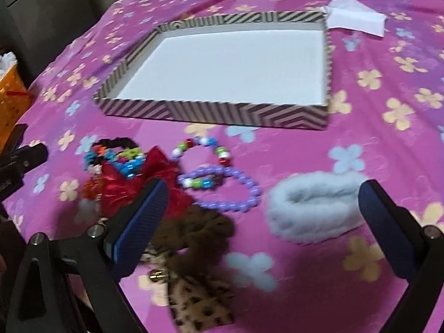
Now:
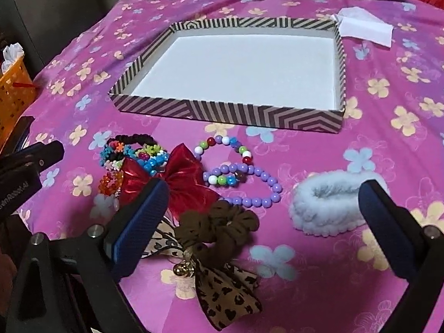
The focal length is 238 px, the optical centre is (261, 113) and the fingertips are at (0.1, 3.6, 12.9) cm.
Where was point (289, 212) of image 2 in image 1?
[265, 218]
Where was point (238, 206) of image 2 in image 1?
[213, 211]
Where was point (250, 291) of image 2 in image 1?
[223, 301]
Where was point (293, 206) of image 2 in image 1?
[269, 212]
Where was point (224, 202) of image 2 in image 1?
[197, 206]
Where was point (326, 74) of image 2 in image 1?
[313, 67]
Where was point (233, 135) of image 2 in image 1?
[213, 136]
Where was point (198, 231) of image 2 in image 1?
[171, 236]
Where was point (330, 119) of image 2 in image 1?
[313, 114]
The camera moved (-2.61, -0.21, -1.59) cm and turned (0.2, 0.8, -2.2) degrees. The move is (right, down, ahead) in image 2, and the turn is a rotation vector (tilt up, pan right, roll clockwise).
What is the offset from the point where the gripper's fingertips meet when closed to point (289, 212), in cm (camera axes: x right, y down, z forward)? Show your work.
Same point in image 1: (265, 218)
Lens distortion: small
Corrected for the turn = (265, 218) rotated by (-0.2, -0.8, 2.2) degrees = (258, 219)
Disparity in x = 258 - 289 = -31 px
Pixels from centre = 258 - 261 = -3 px
Depth = (focal length * move right - pixels from centre * move ahead) / disparity = (238 * (-2.61) - (-3) * (-1.59)) / (-31) = (-621.18 - 4.77) / (-31) = -625.95 / (-31) = 20.2 cm
Right of the camera ≈ 2.5 cm
Down from the camera ≈ 9.0 cm
Offset = (right, down, depth) - fingertips = (2.5, 9.0, 20.2) - (0.1, 3.6, 12.9) = (2.4, 5.4, 7.3) cm
Between the fingers? no
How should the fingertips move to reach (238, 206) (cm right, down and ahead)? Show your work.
Same point in image 1: (213, 211)
Lens distortion: too large to triangulate
Depth ≈ 20.2 cm
Right of the camera ≈ -2.1 cm
Down from the camera ≈ 8.4 cm
Offset = (right, down, depth) - fingertips = (-2.1, 8.4, 20.2) - (0.1, 3.6, 12.9) = (-2.2, 4.8, 7.3) cm
Between the fingers? no
